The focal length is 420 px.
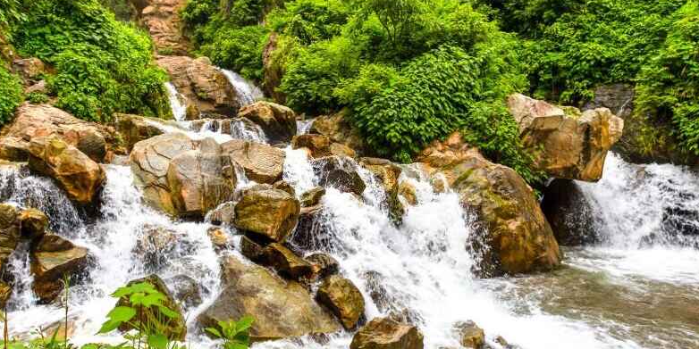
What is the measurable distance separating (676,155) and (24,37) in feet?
54.9

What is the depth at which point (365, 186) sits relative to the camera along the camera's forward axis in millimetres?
9058

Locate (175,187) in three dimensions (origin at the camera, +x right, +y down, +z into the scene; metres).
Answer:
(-3.22, 0.25, 7.79)

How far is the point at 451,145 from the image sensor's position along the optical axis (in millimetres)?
11161

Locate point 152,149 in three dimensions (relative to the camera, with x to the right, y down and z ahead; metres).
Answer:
(-4.00, -0.50, 8.52)

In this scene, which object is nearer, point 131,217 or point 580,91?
point 131,217

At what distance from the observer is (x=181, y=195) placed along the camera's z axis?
7.68 m

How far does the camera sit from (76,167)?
7.00m

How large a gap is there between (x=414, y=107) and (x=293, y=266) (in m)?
6.13

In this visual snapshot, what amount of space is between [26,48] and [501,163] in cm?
1190

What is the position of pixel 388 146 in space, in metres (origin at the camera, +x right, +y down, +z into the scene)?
(1.01, -0.72, 11.08)

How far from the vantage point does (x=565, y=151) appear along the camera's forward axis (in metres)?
10.5

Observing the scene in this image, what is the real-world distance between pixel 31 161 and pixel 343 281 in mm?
5583

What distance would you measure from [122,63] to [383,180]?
7.90m

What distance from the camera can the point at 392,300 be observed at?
265 inches

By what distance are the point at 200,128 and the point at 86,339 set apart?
739cm

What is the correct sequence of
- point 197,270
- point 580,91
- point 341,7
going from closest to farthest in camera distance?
point 197,270
point 580,91
point 341,7

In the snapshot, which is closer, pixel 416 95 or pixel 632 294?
pixel 632 294

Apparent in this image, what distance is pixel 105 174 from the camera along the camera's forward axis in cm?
749

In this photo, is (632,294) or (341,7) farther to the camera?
(341,7)

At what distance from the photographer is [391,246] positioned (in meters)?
8.61

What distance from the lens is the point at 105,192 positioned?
7.44 meters

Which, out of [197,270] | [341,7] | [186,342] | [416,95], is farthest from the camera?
[341,7]
